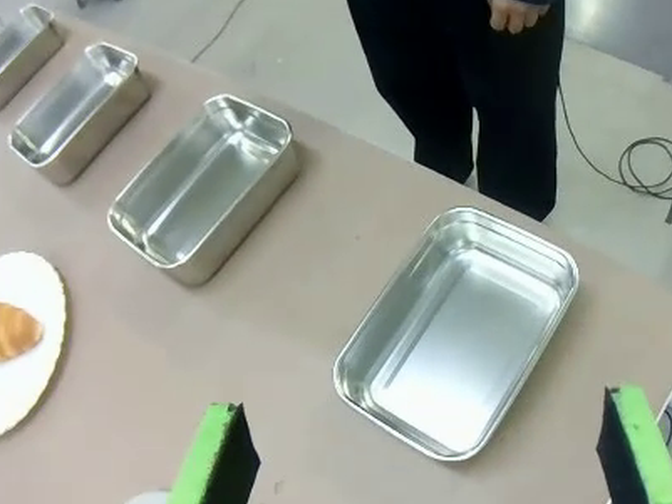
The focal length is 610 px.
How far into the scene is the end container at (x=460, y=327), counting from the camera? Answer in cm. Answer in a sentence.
From where the picture was taken, the end container at (x=460, y=327) is about 48.7 centimeters away.
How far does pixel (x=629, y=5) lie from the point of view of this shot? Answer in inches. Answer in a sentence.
Pixel (x=629, y=5) lies at roughly 71.6 inches from the camera.
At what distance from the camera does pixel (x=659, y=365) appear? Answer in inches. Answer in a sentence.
The z-distance from the camera to pixel (x=659, y=365) is 16.8 inches.
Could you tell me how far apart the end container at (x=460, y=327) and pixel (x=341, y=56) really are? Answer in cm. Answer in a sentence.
In the real scene, the end container at (x=460, y=327) and pixel (x=341, y=56) are separated by 169.9 centimeters, point to point.
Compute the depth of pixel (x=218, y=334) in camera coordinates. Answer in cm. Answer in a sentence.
The estimated depth of pixel (x=218, y=334) from the camera is 54.4 centimeters.
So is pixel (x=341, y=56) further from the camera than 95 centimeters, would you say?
Yes.
